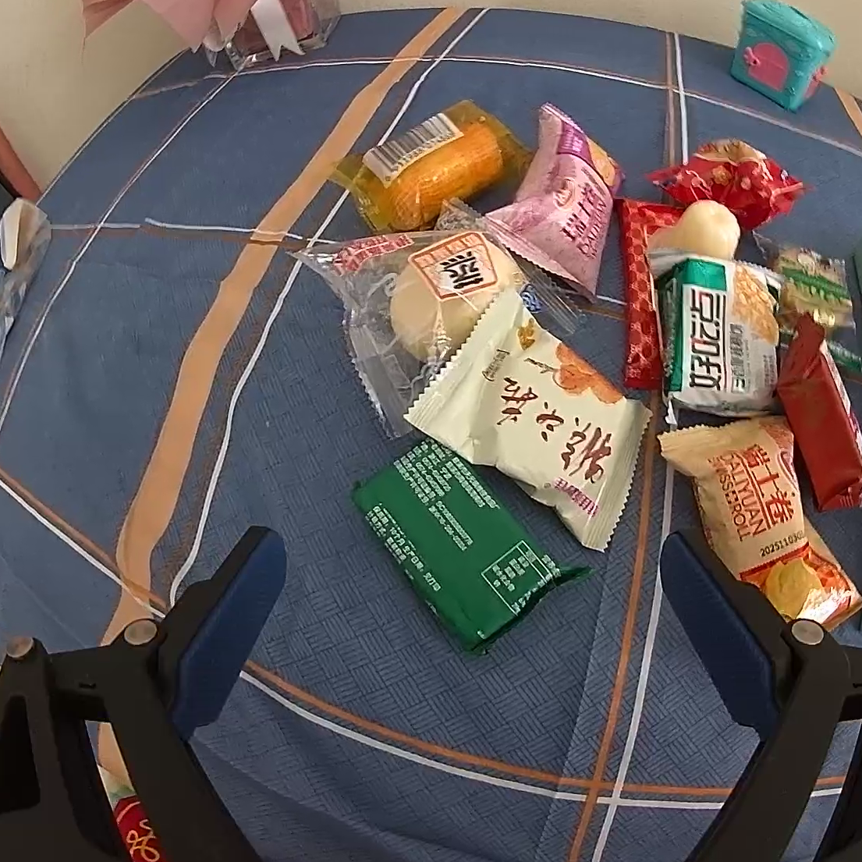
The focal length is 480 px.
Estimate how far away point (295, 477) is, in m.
0.198
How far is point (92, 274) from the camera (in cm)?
27.1
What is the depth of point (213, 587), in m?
0.077
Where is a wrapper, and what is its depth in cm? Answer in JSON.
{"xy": [400, 185], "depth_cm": 21.5}
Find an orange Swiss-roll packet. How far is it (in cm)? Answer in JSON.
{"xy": [743, 473], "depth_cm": 15.2}
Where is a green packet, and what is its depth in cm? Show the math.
Position in the image: (456, 544)
Edge pixels: (406, 454), (527, 612)
Size in the image = sqrt((527 - 406)^2 + (612 - 454)^2) = 199 px
True size: about 7.1 cm
Depth = focal length * true size / size in the image = 480 * 7.1 / 199 = 17.1 cm
